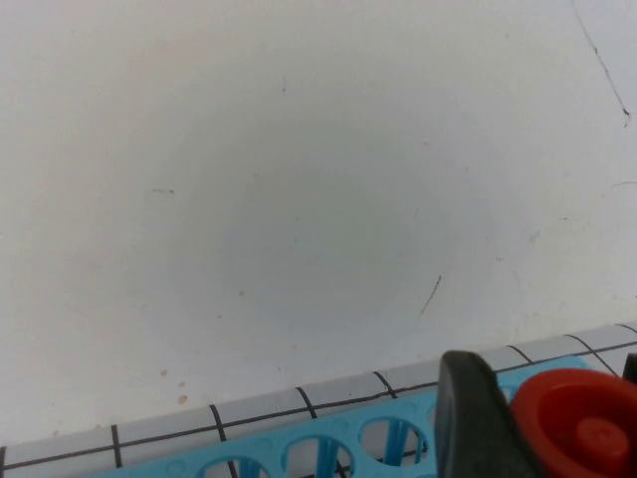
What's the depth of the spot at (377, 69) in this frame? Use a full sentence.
In camera coordinates, the spot at (377, 69) has a depth of 29.1 centimeters.

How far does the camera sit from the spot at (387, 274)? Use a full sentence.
Looking through the camera, the spot at (387, 274) is about 36.3 centimeters away.

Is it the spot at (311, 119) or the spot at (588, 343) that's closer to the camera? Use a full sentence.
Of the two, the spot at (311, 119) and the spot at (588, 343), the one nearest the camera is the spot at (311, 119).

